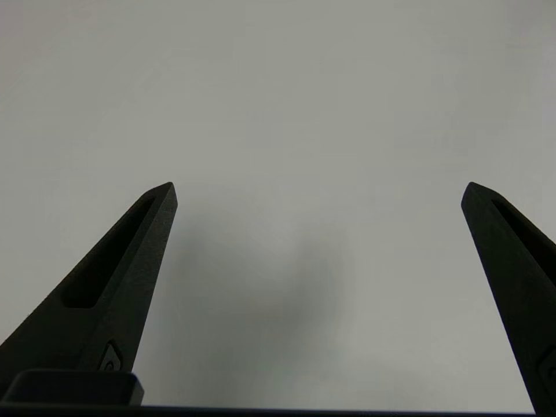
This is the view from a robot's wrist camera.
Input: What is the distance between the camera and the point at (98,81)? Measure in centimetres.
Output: around 35.0 centimetres
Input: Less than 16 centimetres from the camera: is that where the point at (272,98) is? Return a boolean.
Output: false
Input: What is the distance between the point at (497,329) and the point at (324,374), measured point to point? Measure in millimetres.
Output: around 135 millimetres
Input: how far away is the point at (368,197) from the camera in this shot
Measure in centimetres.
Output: around 31.5 centimetres
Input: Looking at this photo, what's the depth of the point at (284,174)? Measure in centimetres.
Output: around 32.0 centimetres
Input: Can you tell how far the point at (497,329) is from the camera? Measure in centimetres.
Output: around 27.2 centimetres
